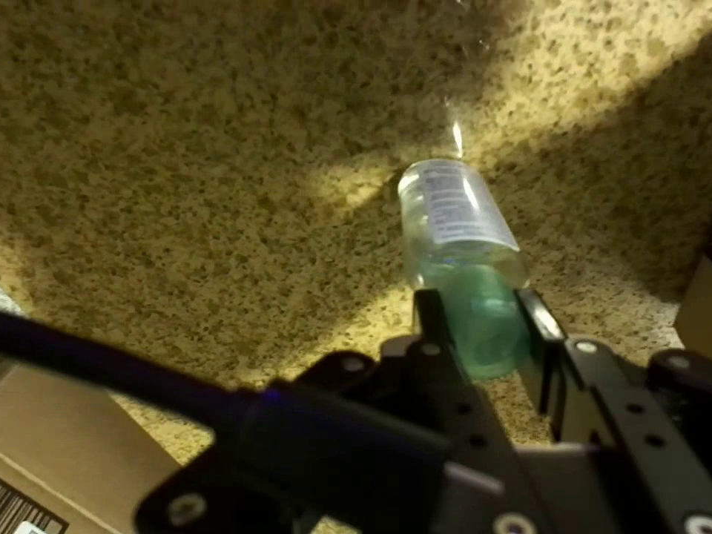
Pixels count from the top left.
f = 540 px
viewer distance to pixel (478, 353)	15 cm
camera range to pixel (68, 395)	40 cm
range to pixel (633, 76)	21 cm
depth offset pixel (532, 176) relative to pixel (686, 500)	17 cm
distance camera to pixel (9, 44)	22 cm
